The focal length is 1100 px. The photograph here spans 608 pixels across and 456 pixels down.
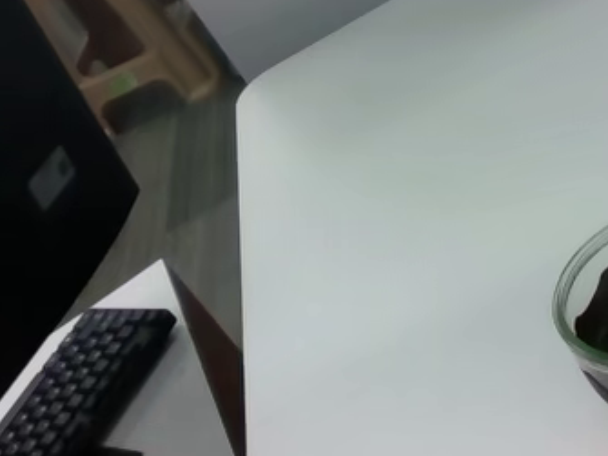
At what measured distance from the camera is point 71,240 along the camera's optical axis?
91.9cm

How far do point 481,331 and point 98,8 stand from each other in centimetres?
218.7

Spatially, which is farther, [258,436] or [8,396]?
[8,396]

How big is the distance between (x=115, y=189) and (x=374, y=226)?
43.3 centimetres

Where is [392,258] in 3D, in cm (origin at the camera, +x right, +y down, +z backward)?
(4.5, 1.6, -55.1)

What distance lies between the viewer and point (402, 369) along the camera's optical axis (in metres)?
0.49

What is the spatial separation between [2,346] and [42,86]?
0.20 meters

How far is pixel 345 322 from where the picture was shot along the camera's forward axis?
0.54 meters

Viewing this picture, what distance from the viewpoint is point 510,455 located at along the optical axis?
1.385ft

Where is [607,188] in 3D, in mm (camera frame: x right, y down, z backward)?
(139, -18, -497)

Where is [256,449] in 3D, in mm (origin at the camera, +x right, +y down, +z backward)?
(-21, 101, -510)

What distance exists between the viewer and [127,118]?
2701mm

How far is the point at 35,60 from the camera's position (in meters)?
0.88

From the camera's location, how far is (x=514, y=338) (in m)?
0.46

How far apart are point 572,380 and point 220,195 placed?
1.78m

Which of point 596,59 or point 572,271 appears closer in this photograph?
point 572,271

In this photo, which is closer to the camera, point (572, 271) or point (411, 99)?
point (572, 271)

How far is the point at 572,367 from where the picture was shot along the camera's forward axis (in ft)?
1.43

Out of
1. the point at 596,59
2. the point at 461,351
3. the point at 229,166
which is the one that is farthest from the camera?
the point at 229,166

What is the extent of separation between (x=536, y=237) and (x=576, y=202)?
0.03m

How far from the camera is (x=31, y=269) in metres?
0.88

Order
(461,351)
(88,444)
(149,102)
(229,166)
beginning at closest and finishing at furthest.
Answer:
(461,351)
(88,444)
(229,166)
(149,102)

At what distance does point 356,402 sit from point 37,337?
18.28 inches
